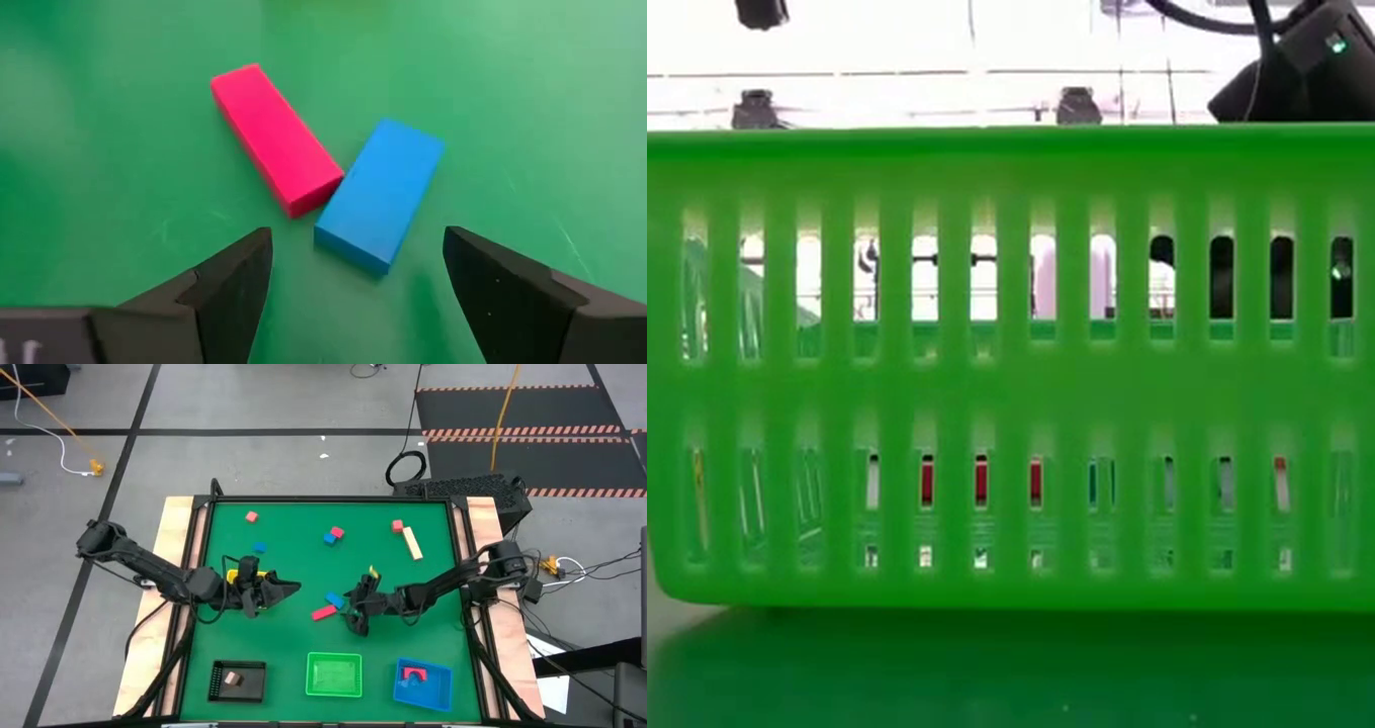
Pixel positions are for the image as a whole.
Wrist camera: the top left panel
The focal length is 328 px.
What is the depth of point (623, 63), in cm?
19.2
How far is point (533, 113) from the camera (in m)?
0.168
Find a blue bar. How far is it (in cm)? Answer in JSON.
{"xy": [382, 194], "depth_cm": 12.1}
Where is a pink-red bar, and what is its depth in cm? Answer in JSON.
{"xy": [275, 137], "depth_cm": 13.5}
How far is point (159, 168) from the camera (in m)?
0.143
